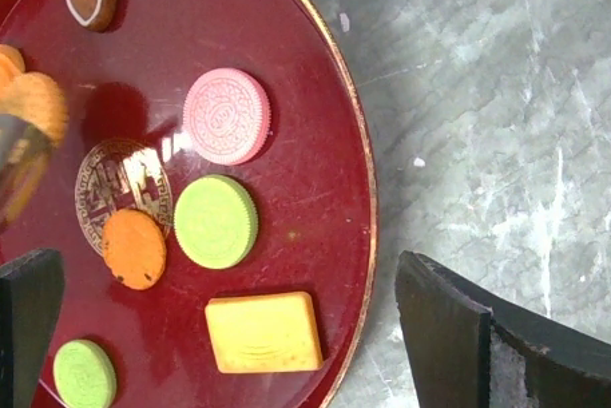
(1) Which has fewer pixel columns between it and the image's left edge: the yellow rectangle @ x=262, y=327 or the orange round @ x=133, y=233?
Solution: the orange round
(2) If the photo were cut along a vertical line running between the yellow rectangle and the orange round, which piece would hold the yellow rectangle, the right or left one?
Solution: right
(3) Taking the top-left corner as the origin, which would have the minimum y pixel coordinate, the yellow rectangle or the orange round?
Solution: the orange round
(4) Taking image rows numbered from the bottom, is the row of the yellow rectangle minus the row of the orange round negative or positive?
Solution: negative
